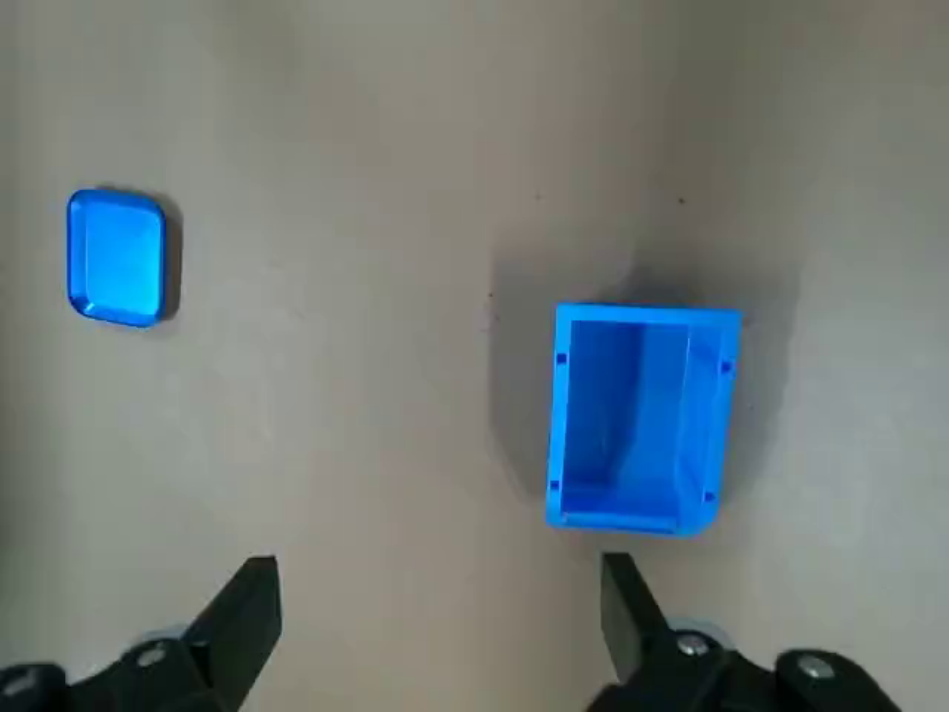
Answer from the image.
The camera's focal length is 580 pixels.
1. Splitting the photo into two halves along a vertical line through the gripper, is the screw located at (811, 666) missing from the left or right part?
left
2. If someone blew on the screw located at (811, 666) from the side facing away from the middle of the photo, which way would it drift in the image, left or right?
left
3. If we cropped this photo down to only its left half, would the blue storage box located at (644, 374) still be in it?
no
